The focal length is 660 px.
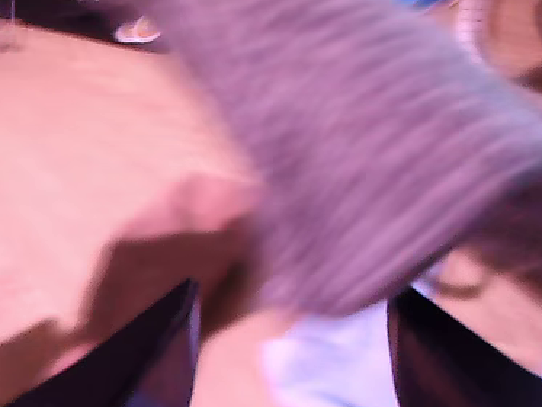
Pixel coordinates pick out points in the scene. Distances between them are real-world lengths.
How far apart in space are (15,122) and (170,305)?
57.5 cm

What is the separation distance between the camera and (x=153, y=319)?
113mm

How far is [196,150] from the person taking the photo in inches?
20.19

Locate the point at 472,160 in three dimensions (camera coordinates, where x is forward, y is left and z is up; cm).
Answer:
(6.8, -2.1, 0.4)

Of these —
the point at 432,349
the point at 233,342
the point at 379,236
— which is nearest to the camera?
the point at 379,236

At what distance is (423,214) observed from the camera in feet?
0.232

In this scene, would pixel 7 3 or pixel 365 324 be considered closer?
pixel 365 324

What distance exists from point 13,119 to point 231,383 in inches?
15.14

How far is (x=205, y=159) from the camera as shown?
50.3cm

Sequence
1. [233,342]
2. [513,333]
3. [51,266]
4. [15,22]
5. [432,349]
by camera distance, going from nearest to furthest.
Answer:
1. [432,349]
2. [513,333]
3. [233,342]
4. [51,266]
5. [15,22]

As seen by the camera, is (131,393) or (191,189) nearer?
(131,393)

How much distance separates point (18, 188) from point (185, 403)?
0.502 m

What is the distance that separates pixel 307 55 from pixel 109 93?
1.817 ft

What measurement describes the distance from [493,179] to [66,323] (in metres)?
0.436

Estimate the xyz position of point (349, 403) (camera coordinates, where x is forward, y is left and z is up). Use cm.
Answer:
(34.2, -4.0, -10.1)

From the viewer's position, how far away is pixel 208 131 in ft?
1.707

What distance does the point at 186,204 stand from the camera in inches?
16.86

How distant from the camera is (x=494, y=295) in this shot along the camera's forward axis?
35.4 centimetres

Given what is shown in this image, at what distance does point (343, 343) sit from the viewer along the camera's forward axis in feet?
1.196

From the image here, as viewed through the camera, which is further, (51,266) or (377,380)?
(51,266)

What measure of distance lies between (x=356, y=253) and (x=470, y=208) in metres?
0.013

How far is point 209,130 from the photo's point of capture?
1.708 ft

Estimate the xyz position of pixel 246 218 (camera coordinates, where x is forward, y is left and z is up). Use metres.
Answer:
(0.425, 0.016, -0.010)
